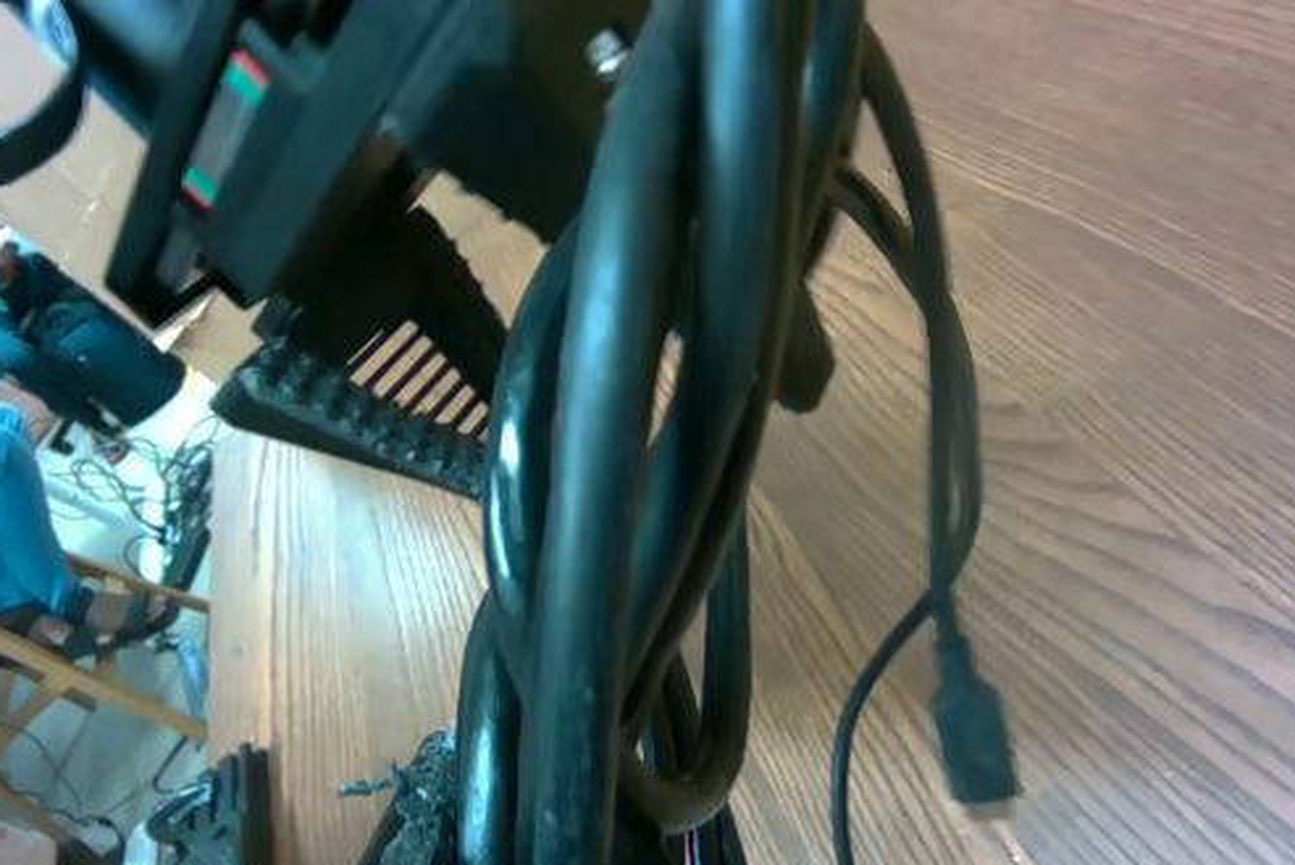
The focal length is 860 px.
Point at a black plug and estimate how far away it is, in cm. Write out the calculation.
Position in the image: (978, 758)
Opposite edges: (949, 630), (987, 802)
Apparent size = √((987 − 949)² + (802 − 630)²) = 176 px
Real size ≈ 7.0 cm
Distance from the camera = focal length × real size ÷ apparent size = 860 × 7.0 ÷ 176 = 34.2 cm
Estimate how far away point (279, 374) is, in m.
0.166
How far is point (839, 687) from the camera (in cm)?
38.0
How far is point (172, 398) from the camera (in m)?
3.536
